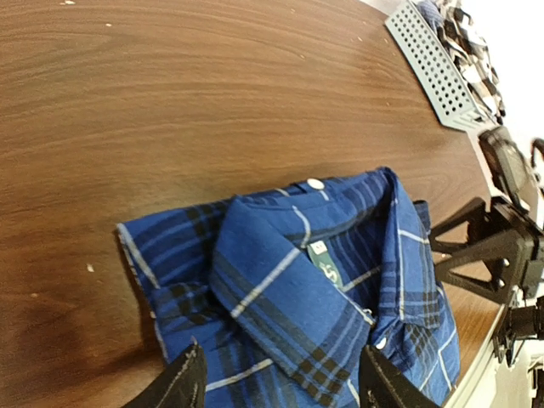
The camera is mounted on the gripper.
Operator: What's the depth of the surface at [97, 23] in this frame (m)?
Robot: roughly 0.174 meters
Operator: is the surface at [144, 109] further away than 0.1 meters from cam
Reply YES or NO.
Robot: YES
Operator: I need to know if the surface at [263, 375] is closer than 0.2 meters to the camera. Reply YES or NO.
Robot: YES
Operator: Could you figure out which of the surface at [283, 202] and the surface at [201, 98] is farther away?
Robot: the surface at [201, 98]
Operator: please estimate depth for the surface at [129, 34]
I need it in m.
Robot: roughly 0.189 meters
